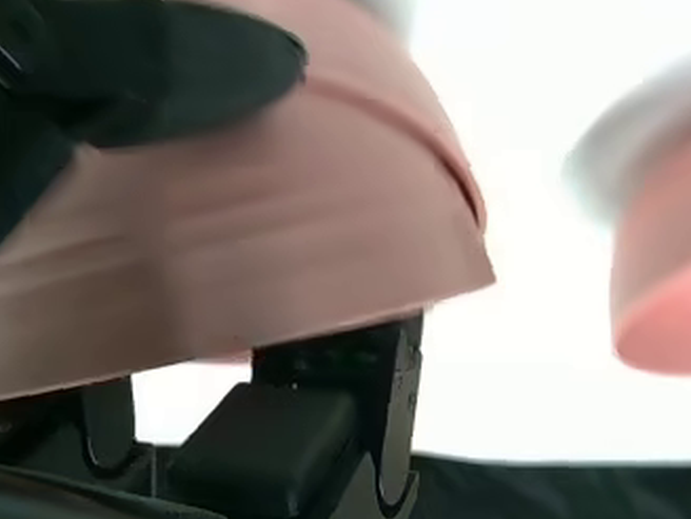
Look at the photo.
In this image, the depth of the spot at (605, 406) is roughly 20.5 in.
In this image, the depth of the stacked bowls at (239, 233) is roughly 4.7 in.
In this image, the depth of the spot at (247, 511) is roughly 4.3 in.
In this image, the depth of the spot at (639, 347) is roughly 11.1 in.
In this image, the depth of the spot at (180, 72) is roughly 4.1 in.
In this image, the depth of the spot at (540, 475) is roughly 33.8 in.
